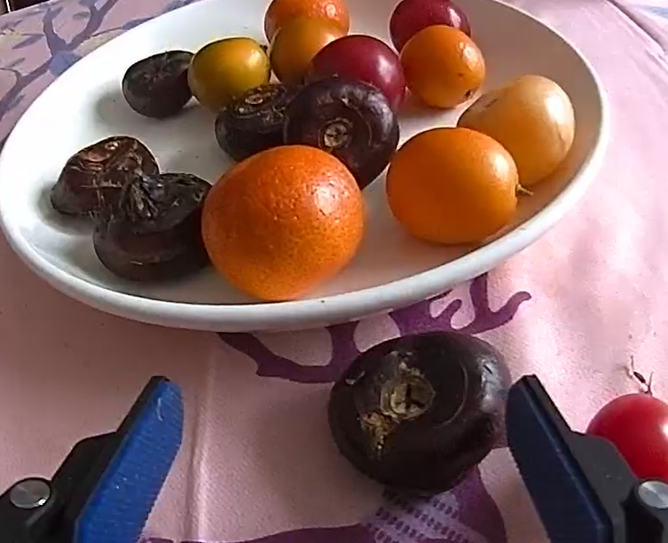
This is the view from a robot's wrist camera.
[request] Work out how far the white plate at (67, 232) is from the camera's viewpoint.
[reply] Approximately 18.8 centimeters.
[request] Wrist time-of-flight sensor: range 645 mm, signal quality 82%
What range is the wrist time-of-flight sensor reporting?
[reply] It is reporting a range of 645 mm.
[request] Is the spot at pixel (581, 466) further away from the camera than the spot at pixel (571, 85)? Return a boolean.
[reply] False
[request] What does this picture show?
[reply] A gripper with two fingers is positioned around a dark, round, flattened item, with a white plate of orange, red, yellow and dark produce behind it and a red tomato-like item to the right.
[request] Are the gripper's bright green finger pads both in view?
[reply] Both are in view, but they're blue.
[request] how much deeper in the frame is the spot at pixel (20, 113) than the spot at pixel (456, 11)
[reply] That's about 5.2 centimeters.
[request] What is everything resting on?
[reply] A pink tablecloth with purple designs
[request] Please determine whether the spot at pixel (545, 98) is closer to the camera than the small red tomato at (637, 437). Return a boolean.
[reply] False
